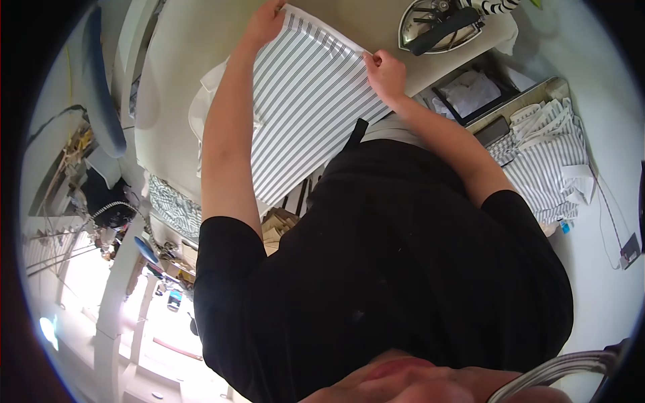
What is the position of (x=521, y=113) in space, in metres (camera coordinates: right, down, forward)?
(0.617, -0.316, 0.440)

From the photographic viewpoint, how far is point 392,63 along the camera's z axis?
1.141 feet

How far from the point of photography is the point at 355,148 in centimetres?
39.2

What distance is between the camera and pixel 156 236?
136.7 cm

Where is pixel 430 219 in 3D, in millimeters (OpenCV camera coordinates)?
(198, 27, 419)

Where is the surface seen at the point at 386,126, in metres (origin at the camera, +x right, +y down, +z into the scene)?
(0.120, -0.204, 0.490)

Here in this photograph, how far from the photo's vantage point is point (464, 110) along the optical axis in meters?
0.89

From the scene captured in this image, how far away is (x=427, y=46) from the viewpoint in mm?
275

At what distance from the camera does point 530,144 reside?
0.45 m

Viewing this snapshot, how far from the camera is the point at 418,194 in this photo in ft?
1.31

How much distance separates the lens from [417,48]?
284 mm

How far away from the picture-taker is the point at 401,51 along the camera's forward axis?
0.35 m
